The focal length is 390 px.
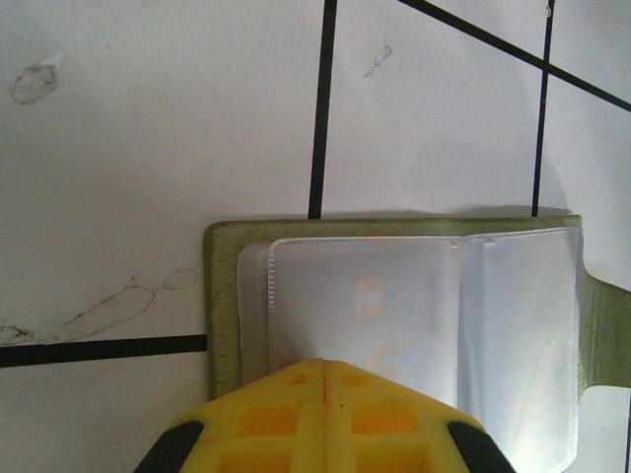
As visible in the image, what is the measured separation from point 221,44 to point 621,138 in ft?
0.636

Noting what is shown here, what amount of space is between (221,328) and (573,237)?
0.137 meters

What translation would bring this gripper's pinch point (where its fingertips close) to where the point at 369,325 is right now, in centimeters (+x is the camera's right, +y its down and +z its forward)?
(1.3, -1.2, 0.7)

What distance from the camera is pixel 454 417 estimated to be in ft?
0.215

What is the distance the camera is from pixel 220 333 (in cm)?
9.0

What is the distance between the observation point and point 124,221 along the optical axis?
0.081m

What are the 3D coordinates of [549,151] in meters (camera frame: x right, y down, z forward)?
(0.095, -0.035, 0.156)

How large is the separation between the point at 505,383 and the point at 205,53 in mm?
133

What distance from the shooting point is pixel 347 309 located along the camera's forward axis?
9.8 centimetres

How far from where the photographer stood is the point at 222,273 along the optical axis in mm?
90

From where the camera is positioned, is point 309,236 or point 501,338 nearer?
point 309,236

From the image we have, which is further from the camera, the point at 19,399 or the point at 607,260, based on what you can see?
the point at 607,260

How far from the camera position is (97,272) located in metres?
0.079

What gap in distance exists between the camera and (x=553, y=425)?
0.480ft

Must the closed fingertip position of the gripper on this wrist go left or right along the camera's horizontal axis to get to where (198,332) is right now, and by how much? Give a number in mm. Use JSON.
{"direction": "left", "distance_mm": 28}

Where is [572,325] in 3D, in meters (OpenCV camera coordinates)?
(0.101, 0.034, 0.150)

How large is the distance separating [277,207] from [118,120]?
4.0 centimetres

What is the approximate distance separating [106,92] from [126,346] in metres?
0.053

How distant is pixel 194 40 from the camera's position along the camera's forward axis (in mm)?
86

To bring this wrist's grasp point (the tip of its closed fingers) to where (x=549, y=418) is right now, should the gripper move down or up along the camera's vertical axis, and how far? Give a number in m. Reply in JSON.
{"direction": "down", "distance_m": 0.033}

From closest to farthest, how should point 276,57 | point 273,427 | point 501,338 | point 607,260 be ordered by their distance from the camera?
point 273,427, point 276,57, point 501,338, point 607,260

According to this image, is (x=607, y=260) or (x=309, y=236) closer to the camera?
(x=309, y=236)

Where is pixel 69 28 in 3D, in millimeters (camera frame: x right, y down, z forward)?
(-47, -41, 75)

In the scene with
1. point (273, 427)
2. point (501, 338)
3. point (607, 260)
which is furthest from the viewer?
point (607, 260)

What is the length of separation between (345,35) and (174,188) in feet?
0.205

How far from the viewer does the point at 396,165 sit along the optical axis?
117mm

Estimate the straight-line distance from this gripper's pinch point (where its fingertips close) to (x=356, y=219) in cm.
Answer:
4.4
